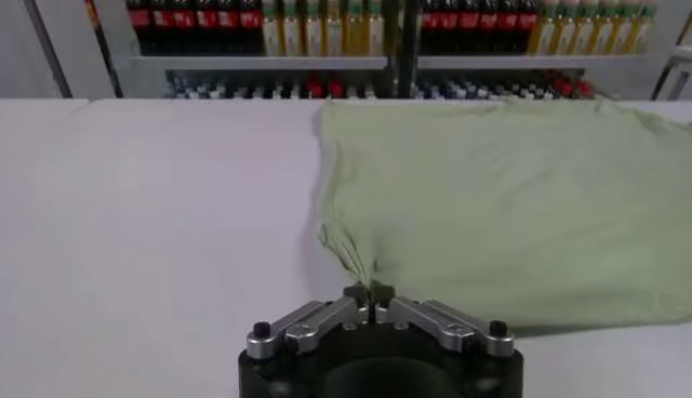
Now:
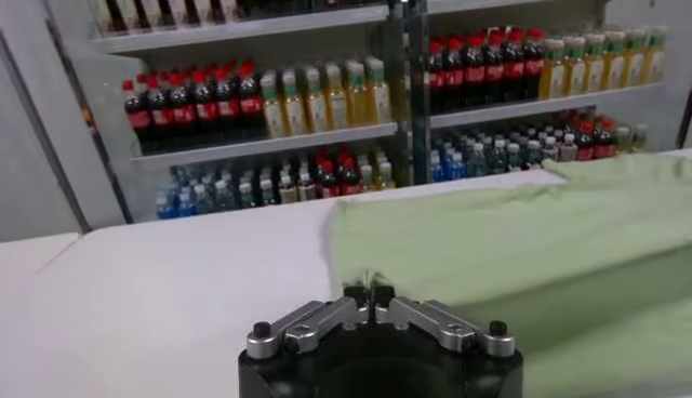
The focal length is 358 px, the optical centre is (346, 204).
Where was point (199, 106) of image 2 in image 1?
[199, 13]
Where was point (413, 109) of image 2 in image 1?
[404, 47]
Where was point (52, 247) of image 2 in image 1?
[67, 106]
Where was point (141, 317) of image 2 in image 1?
[142, 155]
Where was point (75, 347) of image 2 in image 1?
[92, 166]
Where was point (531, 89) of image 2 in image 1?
[520, 43]
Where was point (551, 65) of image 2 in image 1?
[543, 22]
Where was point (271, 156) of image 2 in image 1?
[266, 76]
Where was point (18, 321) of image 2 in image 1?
[47, 148]
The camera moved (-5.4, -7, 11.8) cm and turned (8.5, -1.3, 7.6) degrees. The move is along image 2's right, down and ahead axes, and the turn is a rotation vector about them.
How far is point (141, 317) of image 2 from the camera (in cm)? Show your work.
In image 1: (142, 155)
Lens distortion: small
With the camera's turn undone = (142, 155) rotated by (-8.5, 1.3, -7.6) degrees = (152, 235)
Shift in y = 235 - 317 = -82 px
Pixels from centre = 235 - 204 = 31 px
Depth = (focal length * move down - pixels from centre * move ahead) / shift = (358 * (-7) - 31 * 11.8) / (-82) = (-2506 - 365.8) / (-82) = -2871.8 / (-82) = 35.0 cm
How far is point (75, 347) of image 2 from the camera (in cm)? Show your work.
In image 1: (92, 166)
Lens distortion: small
With the camera's turn undone = (92, 166) rotated by (-8.5, 1.3, -7.6) degrees = (104, 252)
Shift in y = 252 - 347 = -95 px
Pixels from centre = 252 - 204 = 48 px
Depth = (focal length * move down - pixels from centre * move ahead) / shift = (358 * (-7) - 48 * 11.8) / (-95) = (-2506 - 566.4) / (-95) = -3072.4 / (-95) = 32.3 cm
